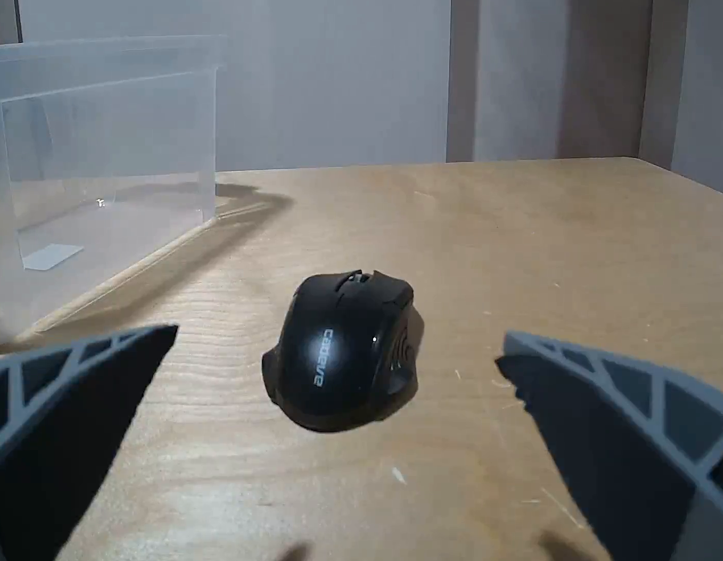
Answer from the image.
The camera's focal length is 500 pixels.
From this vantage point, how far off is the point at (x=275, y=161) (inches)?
57.3 inches
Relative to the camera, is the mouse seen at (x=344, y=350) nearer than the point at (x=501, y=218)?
Yep
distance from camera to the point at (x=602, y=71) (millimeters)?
1668 millimeters
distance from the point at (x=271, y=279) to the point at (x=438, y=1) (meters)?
1.269 meters
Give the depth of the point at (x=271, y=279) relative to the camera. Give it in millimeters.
352 millimeters
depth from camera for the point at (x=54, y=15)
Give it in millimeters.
1312 millimeters
